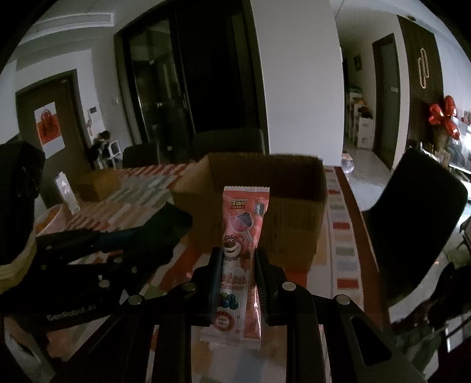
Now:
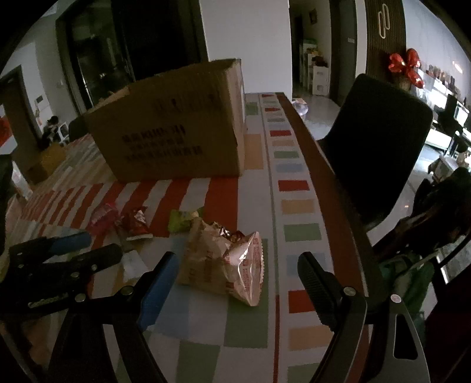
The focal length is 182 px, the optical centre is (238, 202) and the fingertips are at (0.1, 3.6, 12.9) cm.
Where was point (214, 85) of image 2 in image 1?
[313, 215]
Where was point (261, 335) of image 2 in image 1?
out of view
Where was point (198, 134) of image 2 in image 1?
[287, 242]
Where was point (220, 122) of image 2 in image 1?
[309, 238]
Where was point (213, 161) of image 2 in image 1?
[291, 259]
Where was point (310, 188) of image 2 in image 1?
[359, 287]
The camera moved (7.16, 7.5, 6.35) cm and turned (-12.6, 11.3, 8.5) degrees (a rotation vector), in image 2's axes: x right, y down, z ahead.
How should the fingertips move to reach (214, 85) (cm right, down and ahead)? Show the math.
Match in image 1: (313, 215)
Lens distortion: too large to triangulate
Depth ~ 15.5 cm
Right of the camera ~ -2.4 cm
Down from the camera ~ -11.9 cm
Offset = (right, down, depth) - fingertips = (-2.4, -11.9, 15.5) - (0.1, 3.6, 12.9) = (-2.5, -15.5, 2.6) cm
Between the fingers? no
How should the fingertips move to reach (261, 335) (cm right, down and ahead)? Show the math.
Match in image 1: out of view, so can't triangulate
Depth ~ 12.6 cm
Right of the camera ~ 2.0 cm
Down from the camera ~ 11.5 cm
Offset = (right, down, depth) - fingertips = (2.0, 11.5, 12.6) - (0.1, 3.6, 12.9) = (1.9, 7.9, -0.3) cm
Between the fingers? no
